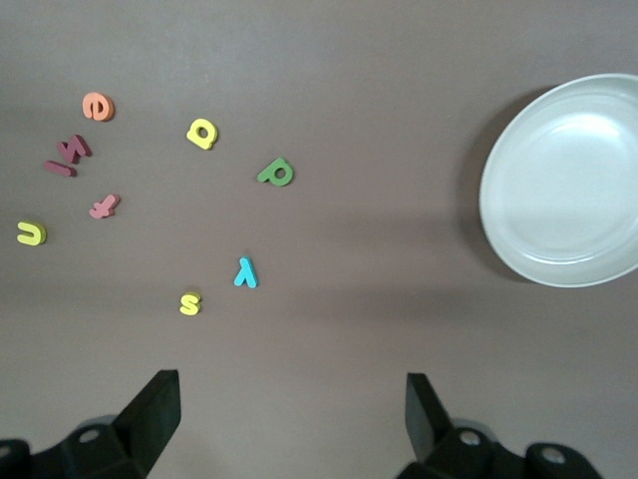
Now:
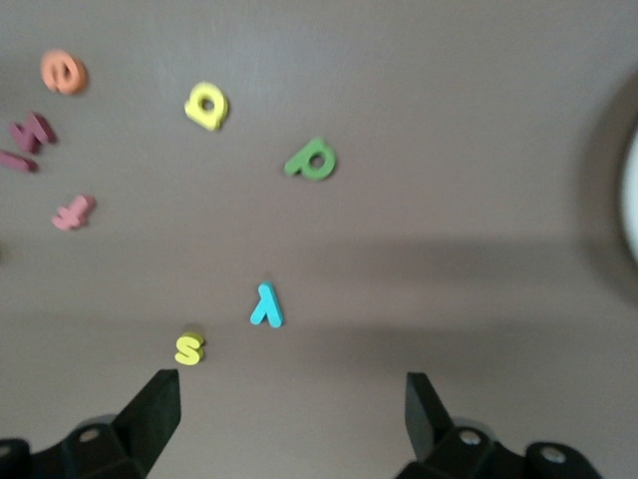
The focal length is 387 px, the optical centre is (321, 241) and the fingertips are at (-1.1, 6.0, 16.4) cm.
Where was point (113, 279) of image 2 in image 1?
[133, 254]
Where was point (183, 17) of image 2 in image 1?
[186, 72]
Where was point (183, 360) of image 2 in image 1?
[186, 312]
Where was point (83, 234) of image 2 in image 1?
[110, 221]
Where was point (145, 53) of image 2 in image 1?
[157, 95]
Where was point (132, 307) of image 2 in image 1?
[147, 274]
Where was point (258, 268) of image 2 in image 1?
[239, 246]
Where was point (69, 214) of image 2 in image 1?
[101, 207]
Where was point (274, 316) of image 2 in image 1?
[251, 280]
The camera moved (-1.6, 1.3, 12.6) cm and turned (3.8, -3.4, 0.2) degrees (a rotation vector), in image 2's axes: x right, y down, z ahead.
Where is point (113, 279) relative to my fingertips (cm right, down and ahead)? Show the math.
Match in image 1: (133, 254)
Lens distortion: small
Without the rotation = (133, 254) rotated by (-3.8, 3.4, -0.2) degrees = (160, 280)
Disparity in x = 160 − 113 = 47 px
Pixels from centre = 160 − 321 = -161 px
Depth = (focal length × move right − pixels from centre × move ahead) / disparity = (387 × (-1.6) − (-161) × 12.6) / 47 = (-619.2 − (-2028.6)) / 47 = 1409.4 / 47 = 30.0 cm
Right of the camera ≈ -16.3 cm
Down from the camera ≈ 3.0 cm
From the fingertips = (right, down, depth) − fingertips = (-16.3, 3.0, 30.0) − (-1.1, 6.0, 16.4) = (-15.2, -3.0, 13.6) cm
Between the fingers? no
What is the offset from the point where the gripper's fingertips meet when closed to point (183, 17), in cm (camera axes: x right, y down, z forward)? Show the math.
Match in image 1: (186, 72)
Lens distortion: small
Without the rotation = (186, 72) rotated by (-3.8, 3.4, -0.2) degrees = (214, 105)
Disparity in y = 105 − 17 = 88 px
Pixels from centre = 105 − 241 = -136 px
Depth = (focal length × move down − pixels from centre × move ahead) / disparity = (387 × 1.3 − (-136) × 12.6) / 88 = (503.1 − (-1713.6)) / 88 = 2216.7 / 88 = 25.2 cm
Right of the camera ≈ -9.0 cm
Down from the camera ≈ -14.8 cm
From the fingertips = (right, down, depth) − fingertips = (-9.0, -14.8, 25.2) − (-1.1, 6.0, 16.4) = (-7.9, -20.8, 8.8) cm
Between the fingers? no
